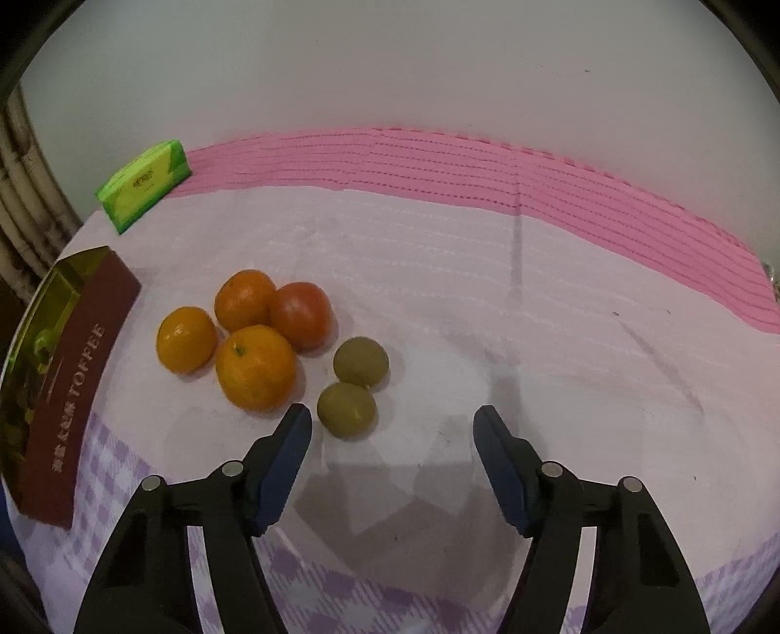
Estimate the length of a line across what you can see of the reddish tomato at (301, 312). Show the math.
Actual size ≈ 3.5 cm
Edges: (277, 289), (327, 337)
Size in the image = √((327 - 277)² + (337 - 289)²) = 69 px
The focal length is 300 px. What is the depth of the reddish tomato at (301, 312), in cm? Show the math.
Distance from the camera = focal length · actual size / size in the image = 300 · 3.5 / 69 = 15.2 cm
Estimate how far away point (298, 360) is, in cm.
15.4
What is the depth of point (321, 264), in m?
0.189
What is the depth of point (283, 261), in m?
0.193
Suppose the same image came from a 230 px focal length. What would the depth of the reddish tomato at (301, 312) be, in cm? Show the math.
Distance from the camera = focal length · actual size / size in the image = 230 · 3.5 / 69 = 11.7 cm
